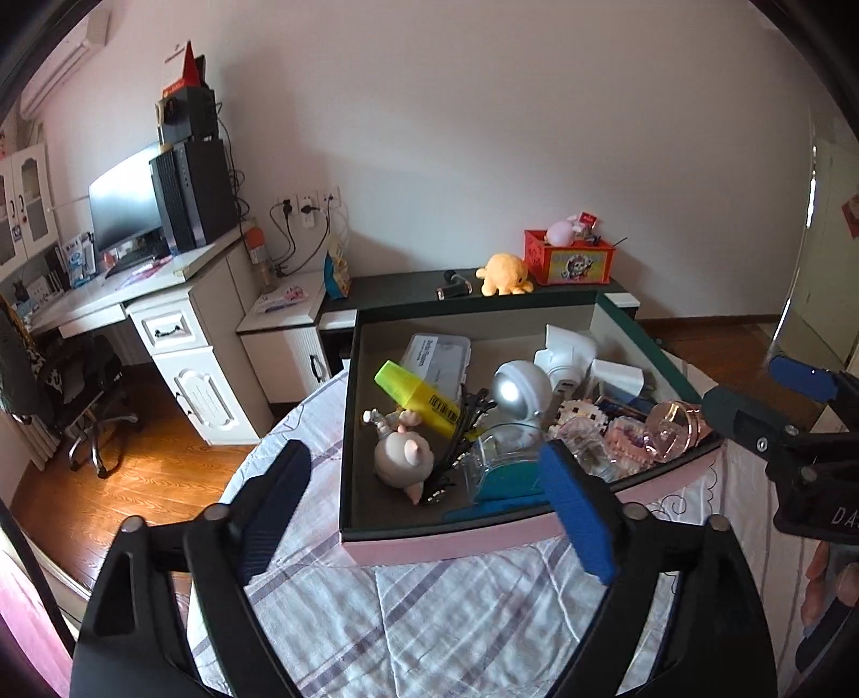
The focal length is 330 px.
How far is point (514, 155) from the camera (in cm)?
108.9
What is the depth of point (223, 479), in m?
1.01
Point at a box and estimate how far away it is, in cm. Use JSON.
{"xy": [457, 543], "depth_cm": 16.5}
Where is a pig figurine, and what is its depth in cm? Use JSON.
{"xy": [403, 459], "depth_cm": 20.1}
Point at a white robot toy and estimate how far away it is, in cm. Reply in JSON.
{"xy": [521, 390], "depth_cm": 21.7}
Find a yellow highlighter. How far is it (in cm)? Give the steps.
Location: (416, 398)
Edges: (378, 370), (457, 424)
Size in the image = sqrt((457 - 378)**2 + (424 - 370)**2) = 96 px
True size ~ 7.0 cm
Depth = focal length * true size / size in the image = 330 * 7.0 / 96 = 24.1 cm
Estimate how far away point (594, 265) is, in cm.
114.4
